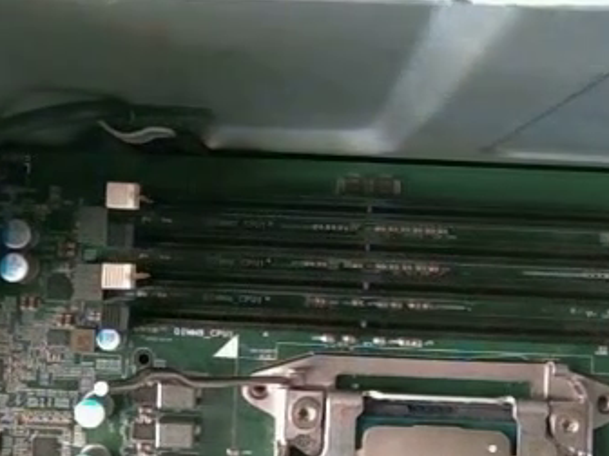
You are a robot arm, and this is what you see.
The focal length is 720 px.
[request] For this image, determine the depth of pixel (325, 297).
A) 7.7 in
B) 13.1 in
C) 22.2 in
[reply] A
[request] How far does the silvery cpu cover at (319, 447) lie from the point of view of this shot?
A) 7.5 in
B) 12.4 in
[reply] A
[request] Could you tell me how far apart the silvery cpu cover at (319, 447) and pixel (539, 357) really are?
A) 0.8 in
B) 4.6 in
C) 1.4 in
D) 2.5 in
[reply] D
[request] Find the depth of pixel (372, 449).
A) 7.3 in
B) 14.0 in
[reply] A
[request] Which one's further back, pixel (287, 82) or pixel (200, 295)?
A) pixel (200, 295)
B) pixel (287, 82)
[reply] A
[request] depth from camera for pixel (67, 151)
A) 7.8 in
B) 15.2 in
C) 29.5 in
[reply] A
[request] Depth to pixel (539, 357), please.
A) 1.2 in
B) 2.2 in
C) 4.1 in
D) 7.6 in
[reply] D
